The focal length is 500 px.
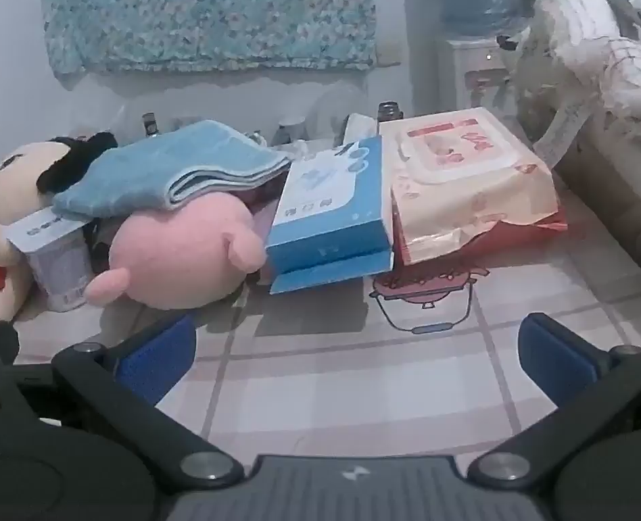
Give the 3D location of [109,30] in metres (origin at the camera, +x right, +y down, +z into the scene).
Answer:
(-0.756, -0.784, 1.516)

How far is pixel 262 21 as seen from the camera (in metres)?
1.511

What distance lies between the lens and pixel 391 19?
149.7cm

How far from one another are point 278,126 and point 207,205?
143.9 cm

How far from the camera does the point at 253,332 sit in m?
0.316

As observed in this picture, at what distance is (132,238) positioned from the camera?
0.299 m

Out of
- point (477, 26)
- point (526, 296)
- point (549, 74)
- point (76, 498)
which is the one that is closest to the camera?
point (76, 498)

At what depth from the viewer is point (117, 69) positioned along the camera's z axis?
1.581 m

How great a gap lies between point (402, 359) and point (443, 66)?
1.406 m

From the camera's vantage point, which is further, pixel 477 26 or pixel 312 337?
pixel 477 26

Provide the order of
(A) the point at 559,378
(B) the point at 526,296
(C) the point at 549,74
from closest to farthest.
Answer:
(A) the point at 559,378 → (B) the point at 526,296 → (C) the point at 549,74

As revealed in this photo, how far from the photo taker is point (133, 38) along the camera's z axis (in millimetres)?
1529

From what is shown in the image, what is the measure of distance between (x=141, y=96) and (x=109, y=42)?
23.1cm

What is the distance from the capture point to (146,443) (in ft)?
0.213

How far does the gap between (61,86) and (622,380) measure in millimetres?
1939

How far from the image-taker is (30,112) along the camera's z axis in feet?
4.690

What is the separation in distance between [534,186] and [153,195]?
25.3 centimetres

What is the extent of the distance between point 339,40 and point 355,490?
1660mm

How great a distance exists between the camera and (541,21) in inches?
14.42

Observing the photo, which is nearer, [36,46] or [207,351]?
[207,351]

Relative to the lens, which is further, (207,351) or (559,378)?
(207,351)

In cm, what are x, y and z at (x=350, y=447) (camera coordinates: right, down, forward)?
(1.4, 9.2, 23.4)

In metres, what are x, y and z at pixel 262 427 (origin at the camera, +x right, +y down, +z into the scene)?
(-0.031, 0.089, 0.254)
